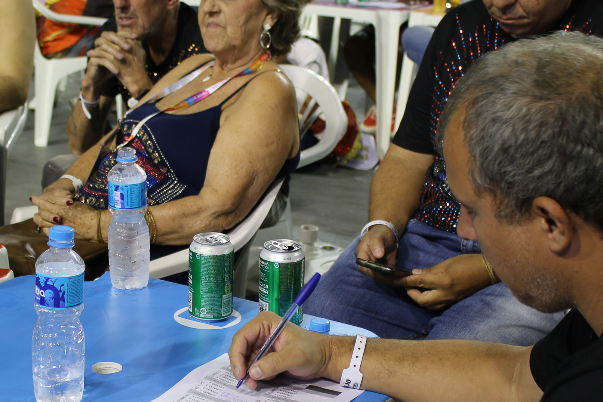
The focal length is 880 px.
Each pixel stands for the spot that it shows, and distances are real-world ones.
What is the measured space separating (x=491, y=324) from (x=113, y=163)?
1.13 m

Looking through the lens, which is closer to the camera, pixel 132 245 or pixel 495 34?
pixel 132 245

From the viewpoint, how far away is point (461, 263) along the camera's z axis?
6.63 ft

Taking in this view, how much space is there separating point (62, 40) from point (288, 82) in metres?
3.40

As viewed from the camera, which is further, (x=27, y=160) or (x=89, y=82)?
(x=27, y=160)

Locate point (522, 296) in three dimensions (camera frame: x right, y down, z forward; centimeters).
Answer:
(28, 12, 115)

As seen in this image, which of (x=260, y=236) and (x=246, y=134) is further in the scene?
(x=260, y=236)

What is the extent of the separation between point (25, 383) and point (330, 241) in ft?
8.77

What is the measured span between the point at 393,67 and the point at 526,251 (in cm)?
427

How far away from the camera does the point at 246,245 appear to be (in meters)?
2.34

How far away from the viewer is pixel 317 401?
4.39 ft

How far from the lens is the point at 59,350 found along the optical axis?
1.31m

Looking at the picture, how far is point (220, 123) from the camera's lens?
7.56 feet

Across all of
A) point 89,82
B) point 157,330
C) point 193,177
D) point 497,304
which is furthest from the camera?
point 89,82

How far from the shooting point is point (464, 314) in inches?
77.1

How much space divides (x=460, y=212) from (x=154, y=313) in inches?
26.8

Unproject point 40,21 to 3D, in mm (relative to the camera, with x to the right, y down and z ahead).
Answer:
(-1640, -1131, 5482)

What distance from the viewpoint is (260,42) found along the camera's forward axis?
8.11ft

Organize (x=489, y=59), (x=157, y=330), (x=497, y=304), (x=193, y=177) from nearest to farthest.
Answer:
(x=489, y=59) < (x=157, y=330) < (x=497, y=304) < (x=193, y=177)

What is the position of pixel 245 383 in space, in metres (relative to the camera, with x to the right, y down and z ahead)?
(-0.09, 0.29, 1.37)

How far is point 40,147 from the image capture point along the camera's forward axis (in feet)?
17.2

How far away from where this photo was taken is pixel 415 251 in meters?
2.26

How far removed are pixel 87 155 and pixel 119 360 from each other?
55.5 inches
